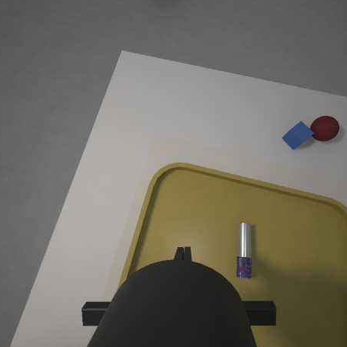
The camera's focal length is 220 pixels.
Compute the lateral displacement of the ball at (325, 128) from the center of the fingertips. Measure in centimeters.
20.4 right
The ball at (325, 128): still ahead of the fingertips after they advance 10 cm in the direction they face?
Yes.
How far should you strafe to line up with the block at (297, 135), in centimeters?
16.3 right
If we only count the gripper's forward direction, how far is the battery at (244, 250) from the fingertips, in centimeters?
10.0
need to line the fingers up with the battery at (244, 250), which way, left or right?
right
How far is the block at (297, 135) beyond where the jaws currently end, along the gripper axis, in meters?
0.177
